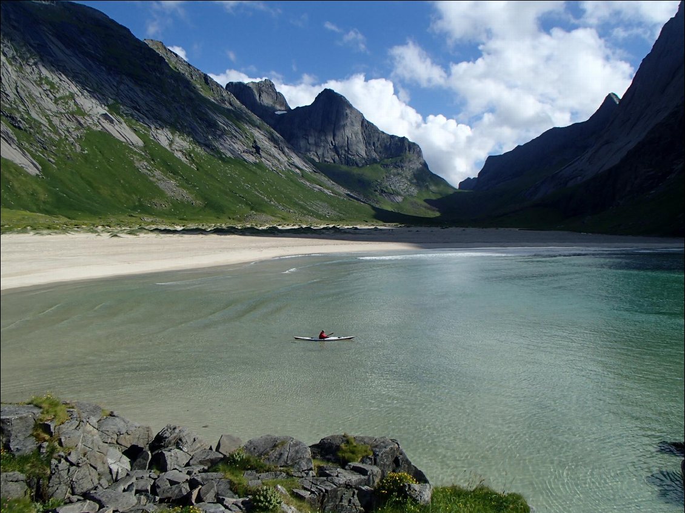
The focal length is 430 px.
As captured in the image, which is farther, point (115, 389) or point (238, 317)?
point (238, 317)

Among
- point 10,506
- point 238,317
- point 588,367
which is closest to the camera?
point 10,506

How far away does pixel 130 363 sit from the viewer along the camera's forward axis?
24.4 meters

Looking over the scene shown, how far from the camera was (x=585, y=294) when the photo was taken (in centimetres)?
4672

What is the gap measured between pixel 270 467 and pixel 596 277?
58.2 metres

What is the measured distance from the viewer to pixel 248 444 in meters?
13.8

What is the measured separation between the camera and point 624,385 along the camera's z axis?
22984 millimetres

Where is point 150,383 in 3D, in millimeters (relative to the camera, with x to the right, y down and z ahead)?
(-9898, 6547, 21859)

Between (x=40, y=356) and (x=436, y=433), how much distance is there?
22.5 metres

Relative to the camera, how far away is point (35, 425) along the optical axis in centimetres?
1251

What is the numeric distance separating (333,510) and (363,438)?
3.18 meters

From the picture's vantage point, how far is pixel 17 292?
138 ft

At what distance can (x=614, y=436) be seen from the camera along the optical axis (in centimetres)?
1797

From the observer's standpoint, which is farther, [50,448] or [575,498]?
[575,498]

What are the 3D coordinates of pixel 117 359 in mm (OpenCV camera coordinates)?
(-13119, 6019, 24828)

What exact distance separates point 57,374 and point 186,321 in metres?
12.0

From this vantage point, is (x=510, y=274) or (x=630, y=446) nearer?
(x=630, y=446)

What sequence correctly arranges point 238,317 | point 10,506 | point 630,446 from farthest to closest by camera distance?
point 238,317 > point 630,446 > point 10,506

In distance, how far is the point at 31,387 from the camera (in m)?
20.1

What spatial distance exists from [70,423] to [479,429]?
1530 centimetres

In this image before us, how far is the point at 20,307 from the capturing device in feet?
119

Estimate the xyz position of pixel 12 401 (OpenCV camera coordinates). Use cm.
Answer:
(-1429, 627, 1841)

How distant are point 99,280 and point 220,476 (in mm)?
46077
